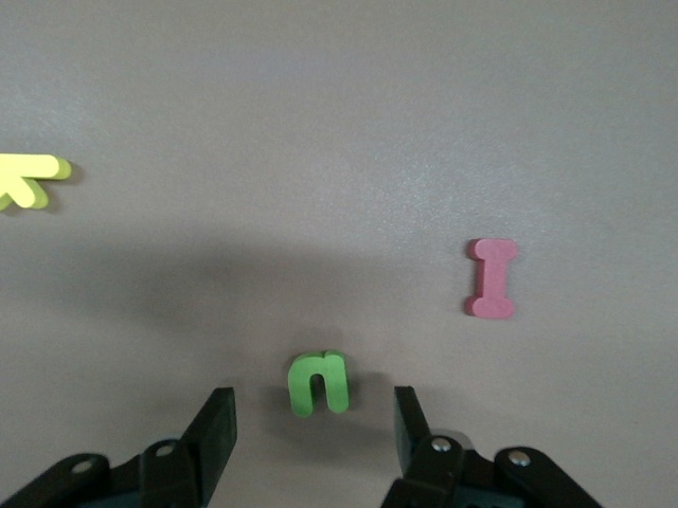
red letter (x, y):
x=491, y=276
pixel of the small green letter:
x=337, y=383
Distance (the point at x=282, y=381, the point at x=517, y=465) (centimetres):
9.6
